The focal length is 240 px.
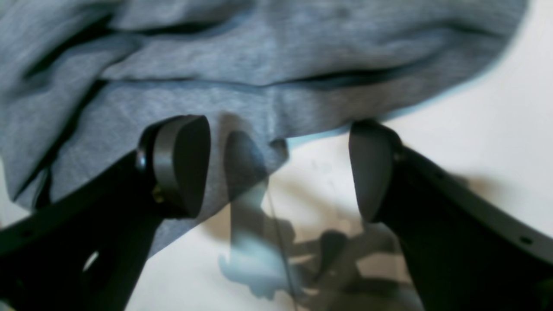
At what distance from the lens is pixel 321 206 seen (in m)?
0.134

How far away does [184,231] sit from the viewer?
171mm

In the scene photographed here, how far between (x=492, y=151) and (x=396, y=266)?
72 millimetres

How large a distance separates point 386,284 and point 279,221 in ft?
0.222

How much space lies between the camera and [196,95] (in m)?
0.123

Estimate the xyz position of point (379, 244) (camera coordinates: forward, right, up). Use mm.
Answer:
(127, 55, -47)

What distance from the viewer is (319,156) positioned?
11.8 centimetres

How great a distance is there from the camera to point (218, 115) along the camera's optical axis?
0.398ft

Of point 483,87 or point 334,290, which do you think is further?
point 334,290

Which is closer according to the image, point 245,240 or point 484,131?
point 484,131

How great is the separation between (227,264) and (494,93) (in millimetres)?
173

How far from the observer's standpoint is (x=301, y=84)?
4.09 inches

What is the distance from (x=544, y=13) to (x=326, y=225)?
0.129 metres

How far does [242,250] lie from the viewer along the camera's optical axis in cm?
15.7

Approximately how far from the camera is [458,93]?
0.096 metres

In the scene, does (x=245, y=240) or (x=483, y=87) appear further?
(x=245, y=240)

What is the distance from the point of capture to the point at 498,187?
0.103 m

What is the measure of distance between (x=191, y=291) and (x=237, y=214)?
3.09 inches

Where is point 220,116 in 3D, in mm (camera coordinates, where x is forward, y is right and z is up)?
(121, -29, 20)

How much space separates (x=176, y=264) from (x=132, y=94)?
0.411 feet

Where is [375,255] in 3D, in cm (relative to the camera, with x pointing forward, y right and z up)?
(12.9, 5.4, -5.4)
